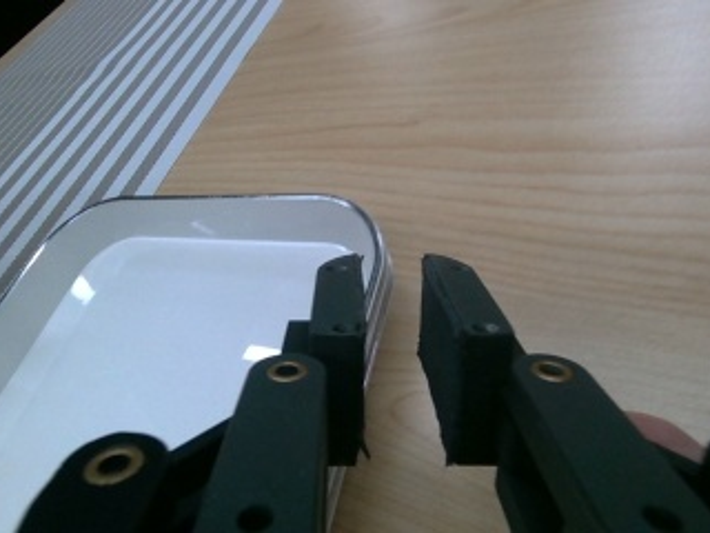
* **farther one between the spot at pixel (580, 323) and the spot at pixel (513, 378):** The spot at pixel (580, 323)
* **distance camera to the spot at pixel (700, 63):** 188 mm
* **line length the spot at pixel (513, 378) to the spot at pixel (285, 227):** 133 mm
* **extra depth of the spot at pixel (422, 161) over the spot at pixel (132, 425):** 35 mm
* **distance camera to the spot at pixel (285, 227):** 190 mm
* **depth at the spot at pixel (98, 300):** 208 mm
